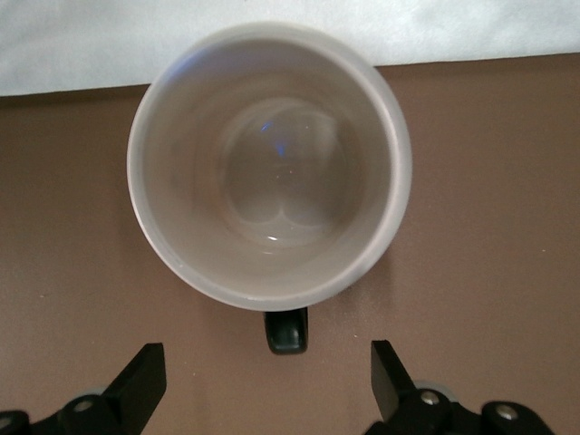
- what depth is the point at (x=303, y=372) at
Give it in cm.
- around 21.0 cm
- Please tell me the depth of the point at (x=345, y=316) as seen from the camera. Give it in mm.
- around 205 mm
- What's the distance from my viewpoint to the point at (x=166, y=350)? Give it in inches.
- around 8.4 in
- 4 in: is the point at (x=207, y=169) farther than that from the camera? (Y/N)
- Y
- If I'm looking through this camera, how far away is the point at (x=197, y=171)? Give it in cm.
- around 18.2 cm
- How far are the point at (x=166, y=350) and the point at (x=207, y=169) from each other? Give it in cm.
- around 11.3 cm
